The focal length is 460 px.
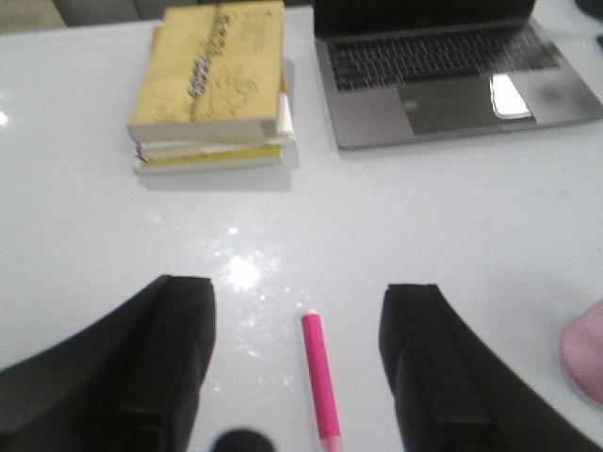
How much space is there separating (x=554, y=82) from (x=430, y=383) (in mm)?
565

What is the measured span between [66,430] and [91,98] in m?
0.568

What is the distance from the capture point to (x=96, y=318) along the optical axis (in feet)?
1.305

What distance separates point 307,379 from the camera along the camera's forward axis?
0.364m

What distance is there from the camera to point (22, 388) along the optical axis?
2.61 inches

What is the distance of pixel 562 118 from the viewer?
20.05 inches

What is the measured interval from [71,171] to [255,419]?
0.324m

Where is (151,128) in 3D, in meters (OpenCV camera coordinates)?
(-0.147, -0.074, 0.451)

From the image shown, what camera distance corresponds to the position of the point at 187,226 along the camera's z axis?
0.450m

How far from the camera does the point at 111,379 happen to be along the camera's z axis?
0.251 ft

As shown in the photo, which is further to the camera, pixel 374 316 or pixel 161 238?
pixel 161 238

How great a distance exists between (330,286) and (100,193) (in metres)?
0.256

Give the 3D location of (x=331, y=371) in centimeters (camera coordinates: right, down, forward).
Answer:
(2.3, 13.2, 36.7)

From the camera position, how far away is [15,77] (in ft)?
1.939

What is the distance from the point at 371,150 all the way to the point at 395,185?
5.3cm

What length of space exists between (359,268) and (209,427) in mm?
177

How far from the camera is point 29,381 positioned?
0.223 feet

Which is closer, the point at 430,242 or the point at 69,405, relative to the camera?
the point at 69,405

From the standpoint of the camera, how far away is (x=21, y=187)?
1.588 feet

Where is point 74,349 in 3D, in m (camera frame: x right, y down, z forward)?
(-0.038, 0.024, 0.078)

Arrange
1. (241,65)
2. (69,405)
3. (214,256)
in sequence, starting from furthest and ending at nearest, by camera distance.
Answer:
(241,65) → (214,256) → (69,405)

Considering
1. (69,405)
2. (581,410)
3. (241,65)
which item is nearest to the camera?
(69,405)

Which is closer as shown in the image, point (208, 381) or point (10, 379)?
point (10, 379)
